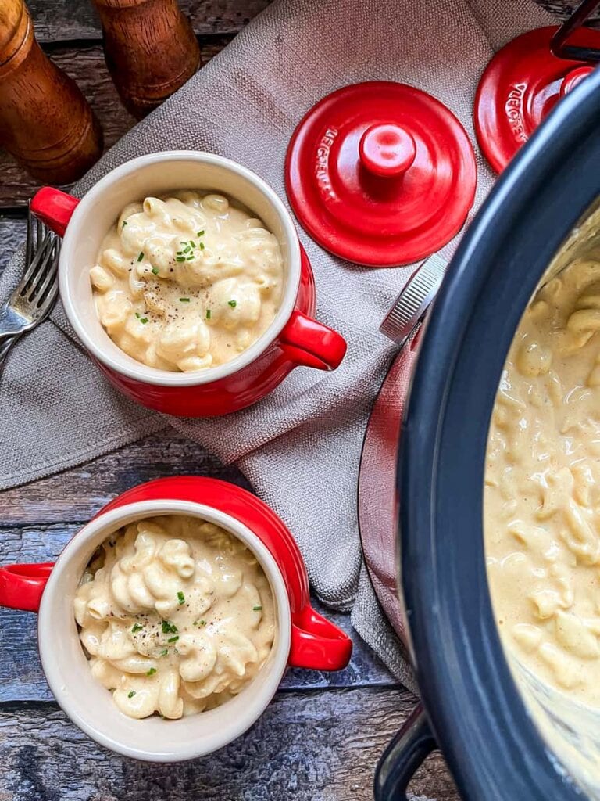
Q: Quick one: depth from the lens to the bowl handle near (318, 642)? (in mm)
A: I'd estimate 578 millimetres.
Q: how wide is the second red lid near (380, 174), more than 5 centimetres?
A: yes
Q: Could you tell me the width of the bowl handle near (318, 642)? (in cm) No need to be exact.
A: About 3 centimetres, judging by the image.
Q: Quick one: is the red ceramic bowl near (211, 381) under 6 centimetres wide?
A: no
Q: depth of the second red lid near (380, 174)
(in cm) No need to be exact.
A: The camera is 62 centimetres from the second red lid near (380, 174).
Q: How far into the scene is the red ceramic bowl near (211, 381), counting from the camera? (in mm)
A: Close to 581 millimetres.
